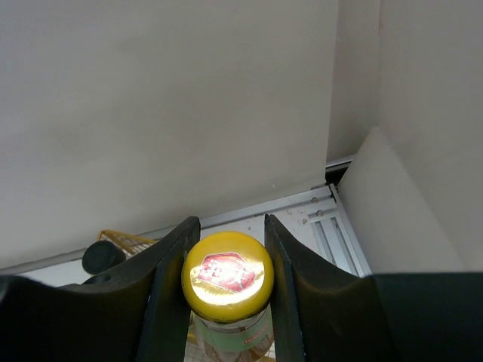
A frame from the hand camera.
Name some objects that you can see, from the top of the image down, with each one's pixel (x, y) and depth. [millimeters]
1. yellow wire basket: [131, 245], 329 mm
2. black cylindrical cap: [100, 256], 256 mm

